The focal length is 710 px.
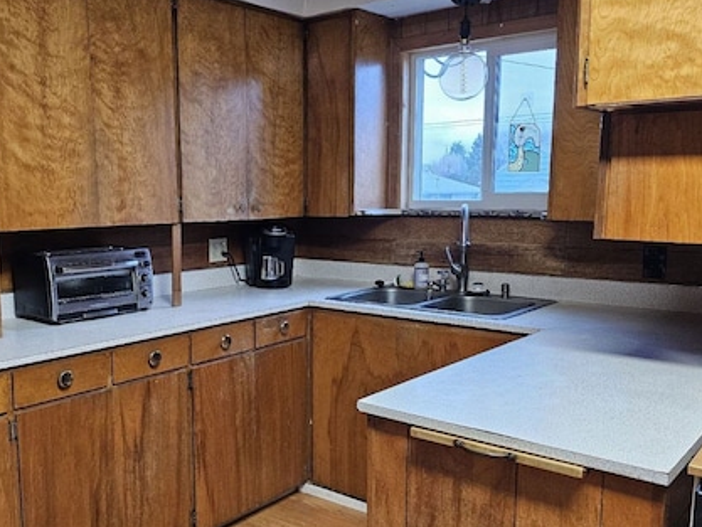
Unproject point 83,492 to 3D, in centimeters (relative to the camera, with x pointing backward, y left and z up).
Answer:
(-220, 86, -74)

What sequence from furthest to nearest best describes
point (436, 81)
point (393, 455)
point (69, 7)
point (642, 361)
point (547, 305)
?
point (436, 81), point (547, 305), point (69, 7), point (642, 361), point (393, 455)

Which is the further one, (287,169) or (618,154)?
(287,169)

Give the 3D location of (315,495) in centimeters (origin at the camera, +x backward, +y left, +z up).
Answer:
(-312, 16, -104)

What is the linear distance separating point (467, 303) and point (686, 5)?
1.77 meters

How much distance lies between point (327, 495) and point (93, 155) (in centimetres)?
173

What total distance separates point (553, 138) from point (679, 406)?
1369 millimetres

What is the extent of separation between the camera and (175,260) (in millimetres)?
2937

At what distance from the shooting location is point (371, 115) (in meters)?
3.43

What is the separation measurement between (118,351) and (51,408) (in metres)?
0.29

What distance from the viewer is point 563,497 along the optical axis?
1401mm

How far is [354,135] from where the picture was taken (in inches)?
131

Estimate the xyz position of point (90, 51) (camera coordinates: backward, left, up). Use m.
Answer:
(-2.48, 0.91, 0.74)

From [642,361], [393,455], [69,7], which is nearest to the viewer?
[393,455]

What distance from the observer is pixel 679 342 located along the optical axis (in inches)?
89.5

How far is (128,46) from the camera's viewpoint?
8.56ft

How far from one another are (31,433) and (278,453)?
1.16 m

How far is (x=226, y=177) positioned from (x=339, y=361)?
3.01 feet

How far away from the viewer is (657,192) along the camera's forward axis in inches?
66.9

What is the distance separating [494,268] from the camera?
3.23 meters

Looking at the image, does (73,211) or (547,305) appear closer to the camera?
(73,211)

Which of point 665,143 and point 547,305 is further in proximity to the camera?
point 547,305

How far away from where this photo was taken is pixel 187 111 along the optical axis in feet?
9.38
